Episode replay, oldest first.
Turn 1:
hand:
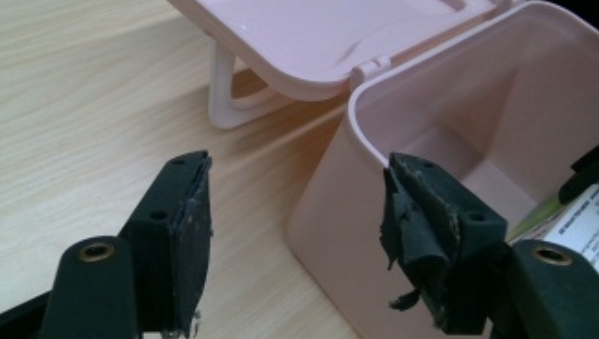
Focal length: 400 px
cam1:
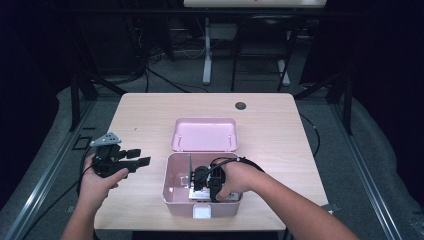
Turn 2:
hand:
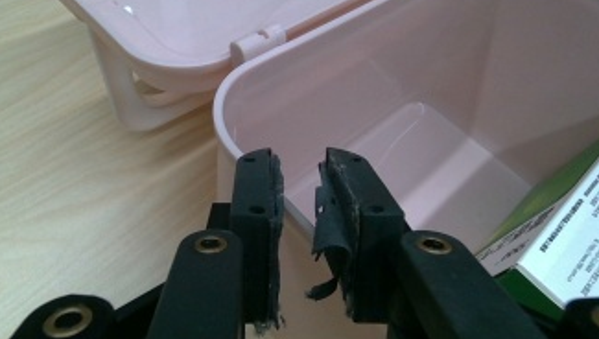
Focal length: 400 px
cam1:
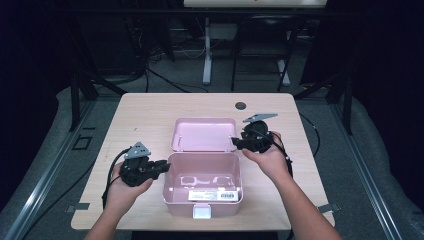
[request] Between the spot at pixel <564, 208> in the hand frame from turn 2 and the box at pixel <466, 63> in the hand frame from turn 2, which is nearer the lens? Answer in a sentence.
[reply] Of the box at pixel <466, 63> in the hand frame from turn 2 and the spot at pixel <564, 208> in the hand frame from turn 2, the one in front from the camera's view is the spot at pixel <564, 208> in the hand frame from turn 2.
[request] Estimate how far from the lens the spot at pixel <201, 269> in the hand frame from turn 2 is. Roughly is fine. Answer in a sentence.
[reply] The spot at pixel <201, 269> in the hand frame from turn 2 sits 6 cm from the camera.
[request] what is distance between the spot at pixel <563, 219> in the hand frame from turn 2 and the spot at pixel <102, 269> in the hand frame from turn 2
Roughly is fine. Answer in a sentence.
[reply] The spot at pixel <563, 219> in the hand frame from turn 2 and the spot at pixel <102, 269> in the hand frame from turn 2 are 22 cm apart.
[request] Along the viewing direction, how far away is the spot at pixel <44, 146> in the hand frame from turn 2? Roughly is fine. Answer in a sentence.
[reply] The camera is separated from the spot at pixel <44, 146> in the hand frame from turn 2 by 24 cm.
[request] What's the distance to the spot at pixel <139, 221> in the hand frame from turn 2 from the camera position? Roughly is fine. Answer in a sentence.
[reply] Judging by eye, the spot at pixel <139, 221> in the hand frame from turn 2 is 23 cm from the camera.
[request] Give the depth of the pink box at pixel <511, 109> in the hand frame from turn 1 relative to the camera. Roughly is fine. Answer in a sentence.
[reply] The range from the camera to the pink box at pixel <511, 109> in the hand frame from turn 1 is 33 cm.
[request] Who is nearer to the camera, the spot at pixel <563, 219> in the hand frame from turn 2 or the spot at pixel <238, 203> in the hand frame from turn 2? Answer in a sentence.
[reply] Of the spot at pixel <563, 219> in the hand frame from turn 2 and the spot at pixel <238, 203> in the hand frame from turn 2, the lower depth value goes to the spot at pixel <238, 203> in the hand frame from turn 2.
